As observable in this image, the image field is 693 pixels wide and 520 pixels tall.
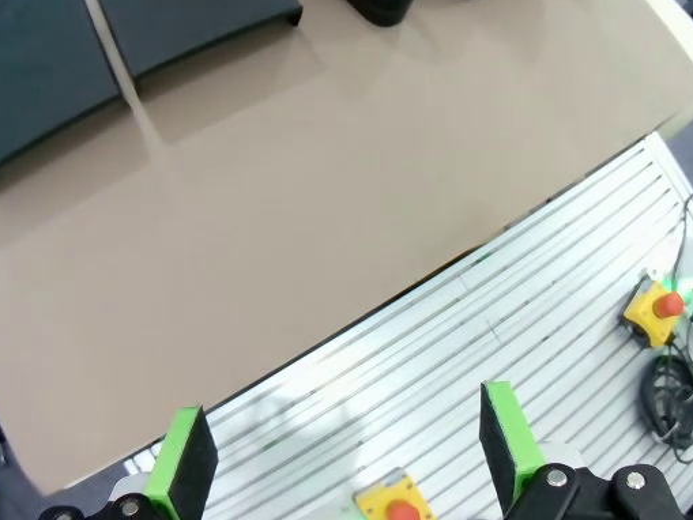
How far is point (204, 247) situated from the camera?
1.689 feet

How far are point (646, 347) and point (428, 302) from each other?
391 millimetres

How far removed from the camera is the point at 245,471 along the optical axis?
1.954ft

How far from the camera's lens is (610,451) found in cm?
65.8

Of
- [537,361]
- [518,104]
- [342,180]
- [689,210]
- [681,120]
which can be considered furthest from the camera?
[681,120]

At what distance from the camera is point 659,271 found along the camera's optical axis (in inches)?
28.95

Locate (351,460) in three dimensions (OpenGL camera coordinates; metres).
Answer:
(0.008, -0.264, -0.614)

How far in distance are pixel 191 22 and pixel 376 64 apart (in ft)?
0.77

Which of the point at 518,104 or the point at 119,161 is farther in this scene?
the point at 518,104

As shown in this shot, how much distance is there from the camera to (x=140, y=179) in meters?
0.52

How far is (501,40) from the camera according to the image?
2.083 feet

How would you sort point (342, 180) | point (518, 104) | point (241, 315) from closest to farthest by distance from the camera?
1. point (241, 315)
2. point (342, 180)
3. point (518, 104)

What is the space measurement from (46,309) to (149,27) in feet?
1.10

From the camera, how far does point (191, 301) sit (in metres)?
0.50

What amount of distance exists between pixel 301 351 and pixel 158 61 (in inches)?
13.93

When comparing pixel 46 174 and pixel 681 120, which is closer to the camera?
pixel 46 174

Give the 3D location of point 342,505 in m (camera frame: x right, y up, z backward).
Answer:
(-0.005, -0.324, -0.596)

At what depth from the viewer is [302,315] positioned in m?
0.51

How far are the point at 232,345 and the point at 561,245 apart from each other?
520 millimetres

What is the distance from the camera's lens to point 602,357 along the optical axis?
0.69 metres

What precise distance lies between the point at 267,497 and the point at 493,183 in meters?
0.49

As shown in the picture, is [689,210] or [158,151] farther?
[689,210]

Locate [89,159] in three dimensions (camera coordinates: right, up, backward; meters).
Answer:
(-0.303, 0.119, -0.519)
